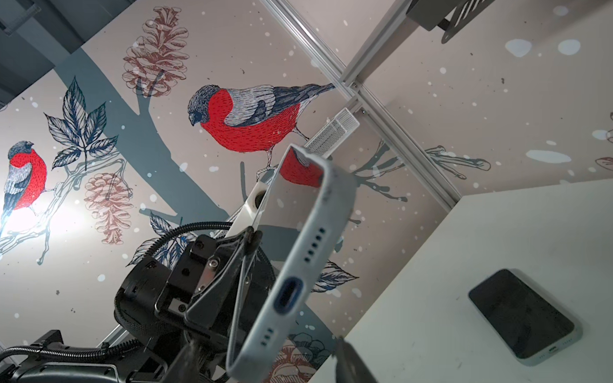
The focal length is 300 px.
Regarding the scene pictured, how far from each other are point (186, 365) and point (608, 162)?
2.249ft

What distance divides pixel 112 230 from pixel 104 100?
30.7 centimetres

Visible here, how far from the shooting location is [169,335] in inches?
11.61

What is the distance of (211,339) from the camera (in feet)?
0.755

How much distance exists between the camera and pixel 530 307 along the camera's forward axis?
0.443 metres

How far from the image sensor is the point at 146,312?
0.916ft

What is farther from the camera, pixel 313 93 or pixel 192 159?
pixel 313 93

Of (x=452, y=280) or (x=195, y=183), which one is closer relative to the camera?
(x=452, y=280)

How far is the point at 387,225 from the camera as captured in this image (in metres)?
0.842

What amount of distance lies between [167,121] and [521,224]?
77.8 centimetres

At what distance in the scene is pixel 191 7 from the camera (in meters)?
0.760

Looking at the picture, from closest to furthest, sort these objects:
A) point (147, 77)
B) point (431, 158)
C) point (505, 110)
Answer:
point (505, 110) < point (147, 77) < point (431, 158)

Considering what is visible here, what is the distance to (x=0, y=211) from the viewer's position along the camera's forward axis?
0.611 metres

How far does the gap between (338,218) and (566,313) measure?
0.463 m

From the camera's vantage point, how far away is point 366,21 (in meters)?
0.669

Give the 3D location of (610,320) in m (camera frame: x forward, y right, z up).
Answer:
(0.379, 0.326, -0.131)

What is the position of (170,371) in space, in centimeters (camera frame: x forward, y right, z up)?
(7.6, -3.7, -4.5)

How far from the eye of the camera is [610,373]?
0.341m

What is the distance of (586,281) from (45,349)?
681 mm

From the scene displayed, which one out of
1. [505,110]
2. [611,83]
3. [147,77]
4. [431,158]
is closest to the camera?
[611,83]

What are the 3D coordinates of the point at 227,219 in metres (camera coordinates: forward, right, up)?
(0.739, -0.203, -0.066)

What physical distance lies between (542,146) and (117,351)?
73.7cm

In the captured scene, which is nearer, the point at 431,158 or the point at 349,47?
the point at 349,47
